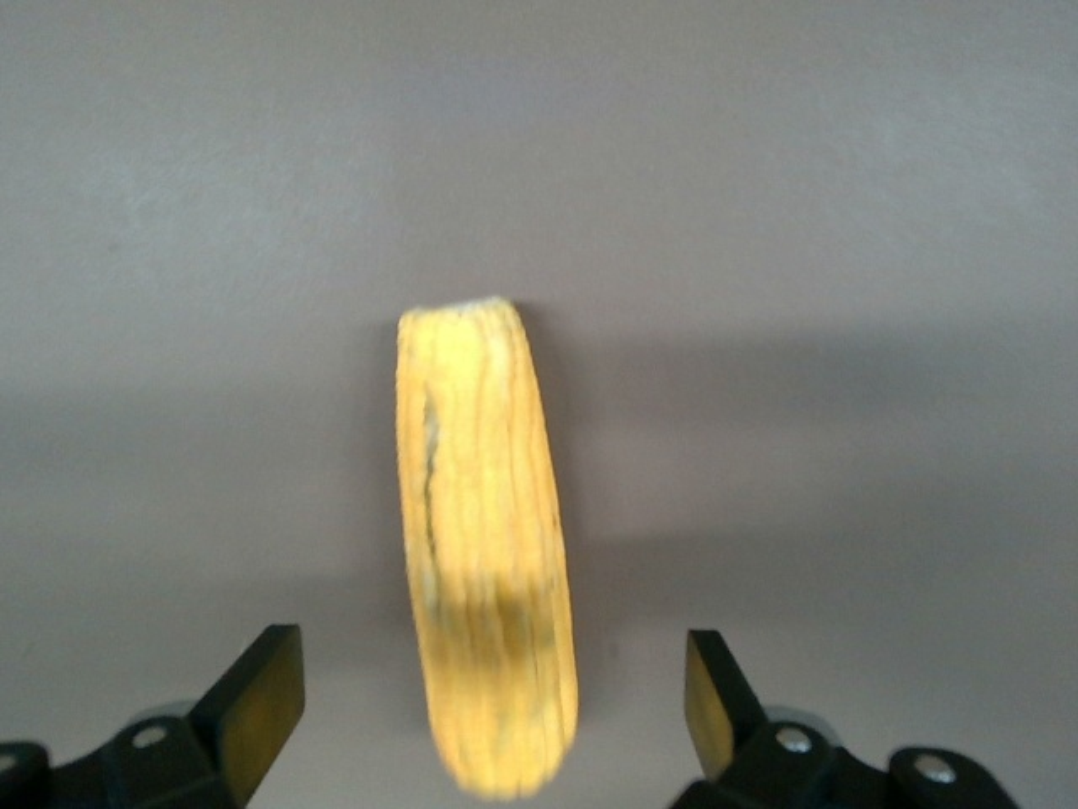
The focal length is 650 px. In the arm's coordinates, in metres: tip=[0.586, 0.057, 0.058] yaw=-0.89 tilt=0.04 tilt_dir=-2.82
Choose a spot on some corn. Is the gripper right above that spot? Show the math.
Corn: at (484, 548)
Going straight down, the gripper lands at: (506, 600)
Offset right in the image ≈ -0.006 m
Offset up in the image ≈ 0.016 m
Image right, in the arm's axes = (cos(yaw), sin(yaw)) = (cos(-0.89), sin(-0.89)) = (0.629, -0.777)
Image up, in the arm's axes = (-sin(yaw), cos(yaw)) = (0.777, 0.629)
Move = offset right * image right + offset up * image up = -0.006 * (0.629, -0.777) + 0.016 * (0.777, 0.629) = (0.009, 0.015) m
Target = tip + move = (0.586, 0.057) + (0.009, 0.015) = (0.595, 0.072) m
Length of the move = sqrt(0.009^2 + 0.015^2) = 0.017 m
Lined up (within 0.02 m)? 0.017 < 0.02, so yes
